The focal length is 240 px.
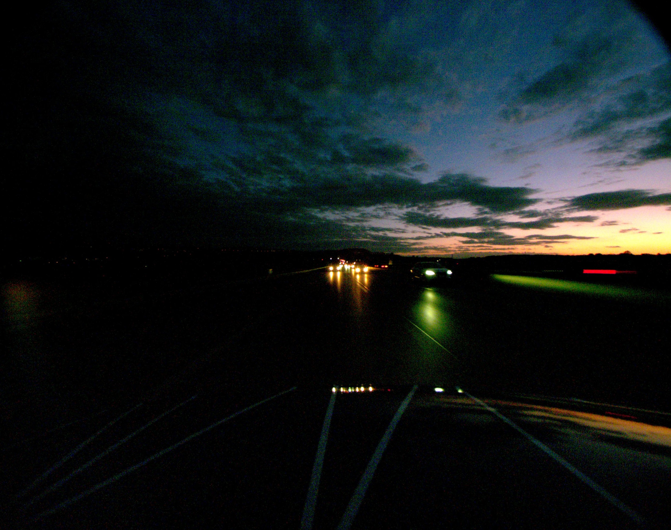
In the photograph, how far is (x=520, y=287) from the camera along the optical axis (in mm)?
12213

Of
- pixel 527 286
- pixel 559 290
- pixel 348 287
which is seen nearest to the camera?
pixel 559 290

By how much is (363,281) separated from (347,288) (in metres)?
6.31

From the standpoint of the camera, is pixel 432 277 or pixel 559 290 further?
pixel 432 277

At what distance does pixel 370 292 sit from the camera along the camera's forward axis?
1367 cm

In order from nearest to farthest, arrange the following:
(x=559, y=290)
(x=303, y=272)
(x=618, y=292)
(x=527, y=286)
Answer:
(x=618, y=292) < (x=559, y=290) < (x=527, y=286) < (x=303, y=272)

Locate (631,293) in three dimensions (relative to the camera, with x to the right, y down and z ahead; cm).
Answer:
(959, 85, 767)

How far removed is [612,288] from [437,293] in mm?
6139

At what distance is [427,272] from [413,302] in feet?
33.5

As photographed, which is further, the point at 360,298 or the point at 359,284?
the point at 359,284

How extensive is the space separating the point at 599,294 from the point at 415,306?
6.56 metres

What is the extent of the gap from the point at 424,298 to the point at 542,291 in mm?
5512

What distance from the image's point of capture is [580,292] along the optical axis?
928 cm

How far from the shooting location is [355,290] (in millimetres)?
14908

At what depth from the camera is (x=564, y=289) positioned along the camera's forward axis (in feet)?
32.6

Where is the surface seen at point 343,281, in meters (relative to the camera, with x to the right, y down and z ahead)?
(0.68, 1.37, 23.48)

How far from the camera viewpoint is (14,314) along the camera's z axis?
5.95 metres

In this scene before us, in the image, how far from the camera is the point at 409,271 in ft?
67.9

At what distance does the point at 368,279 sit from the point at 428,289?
10590 mm

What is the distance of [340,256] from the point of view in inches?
2586

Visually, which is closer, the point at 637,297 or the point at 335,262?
the point at 637,297

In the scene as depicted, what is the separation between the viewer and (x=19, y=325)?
453 cm

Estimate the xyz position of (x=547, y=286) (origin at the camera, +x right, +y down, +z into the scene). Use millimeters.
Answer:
(9607, 834, 10727)
